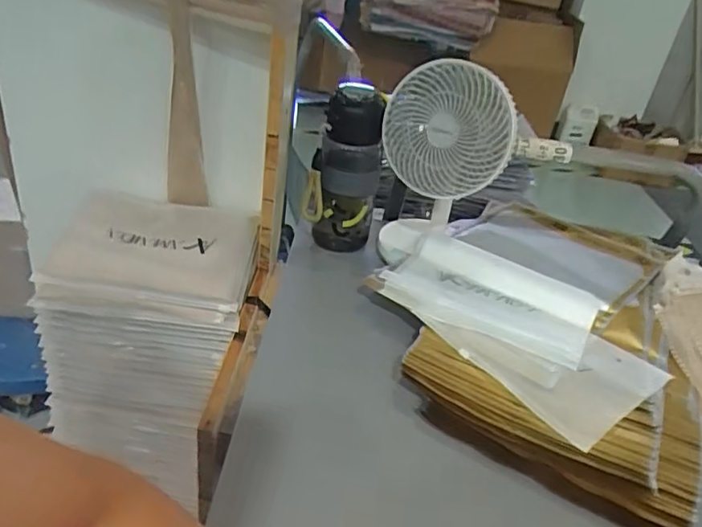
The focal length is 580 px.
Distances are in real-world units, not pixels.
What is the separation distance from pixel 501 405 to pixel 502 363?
0.053 metres

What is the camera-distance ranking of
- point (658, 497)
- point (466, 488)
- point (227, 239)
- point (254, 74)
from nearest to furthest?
point (658, 497), point (466, 488), point (254, 74), point (227, 239)

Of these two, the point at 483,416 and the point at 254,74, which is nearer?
the point at 483,416

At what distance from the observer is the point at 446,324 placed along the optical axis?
0.638 m

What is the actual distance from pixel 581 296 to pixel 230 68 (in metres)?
0.494

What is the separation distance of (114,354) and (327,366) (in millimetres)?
247

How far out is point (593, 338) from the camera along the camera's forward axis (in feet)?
2.214

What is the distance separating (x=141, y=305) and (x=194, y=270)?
68 mm

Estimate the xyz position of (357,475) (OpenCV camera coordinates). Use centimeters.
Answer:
(0.6, 21.0, 57.7)

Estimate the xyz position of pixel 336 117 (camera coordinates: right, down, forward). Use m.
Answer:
(-0.017, -0.174, 0.695)

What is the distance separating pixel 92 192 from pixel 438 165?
435 mm

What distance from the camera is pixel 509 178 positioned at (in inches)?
44.85

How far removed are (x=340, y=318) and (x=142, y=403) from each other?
0.262m

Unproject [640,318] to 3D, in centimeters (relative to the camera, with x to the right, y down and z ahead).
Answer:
(35.6, 6.8, 71.5)

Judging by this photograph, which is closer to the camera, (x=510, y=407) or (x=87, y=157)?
(x=510, y=407)

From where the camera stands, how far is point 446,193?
70.3 cm

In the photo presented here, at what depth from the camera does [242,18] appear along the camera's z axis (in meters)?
0.587

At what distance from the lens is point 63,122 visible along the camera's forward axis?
0.715m

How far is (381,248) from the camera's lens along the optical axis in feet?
2.598

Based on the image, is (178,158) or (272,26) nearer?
(272,26)

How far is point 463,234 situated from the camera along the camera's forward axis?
0.820 meters

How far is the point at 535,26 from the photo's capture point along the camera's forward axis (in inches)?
102.02

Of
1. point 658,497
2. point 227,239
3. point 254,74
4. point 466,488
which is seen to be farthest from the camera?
point 227,239
